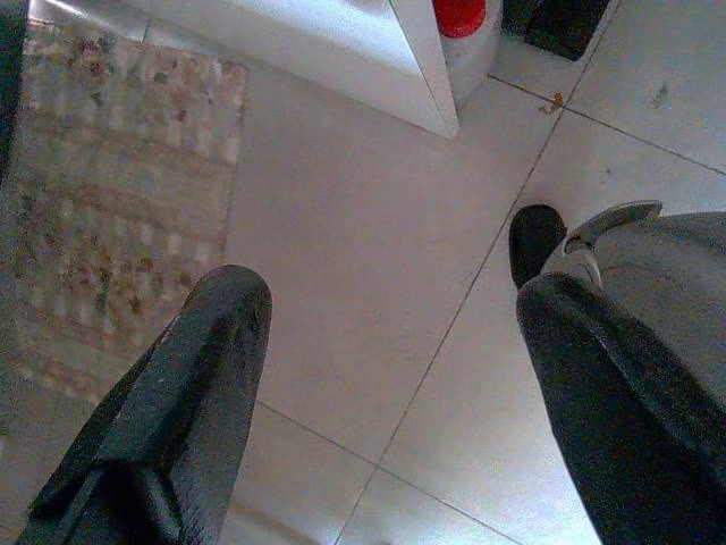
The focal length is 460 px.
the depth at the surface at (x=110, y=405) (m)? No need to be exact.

0.06m.

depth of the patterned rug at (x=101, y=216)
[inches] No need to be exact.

29in.

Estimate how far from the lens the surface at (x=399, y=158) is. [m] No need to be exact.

0.62m.

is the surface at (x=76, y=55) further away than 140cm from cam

No.

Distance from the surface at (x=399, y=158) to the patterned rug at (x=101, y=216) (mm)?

484mm.

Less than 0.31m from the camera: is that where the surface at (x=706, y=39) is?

No.

